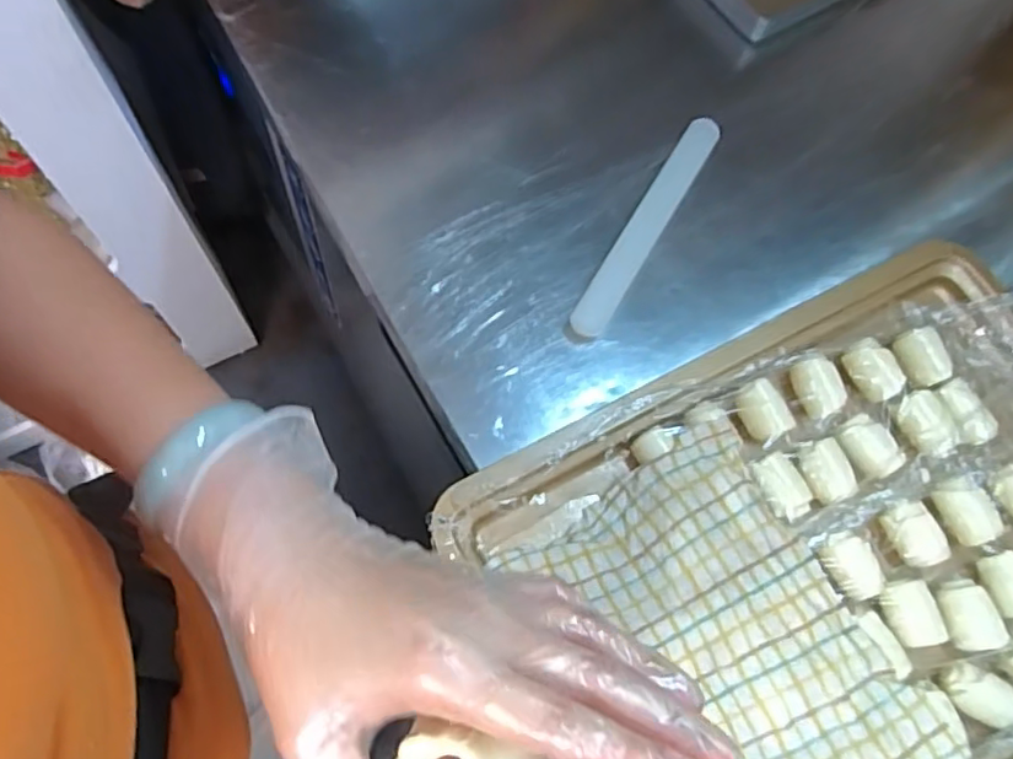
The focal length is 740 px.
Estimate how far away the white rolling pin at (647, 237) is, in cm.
59.6
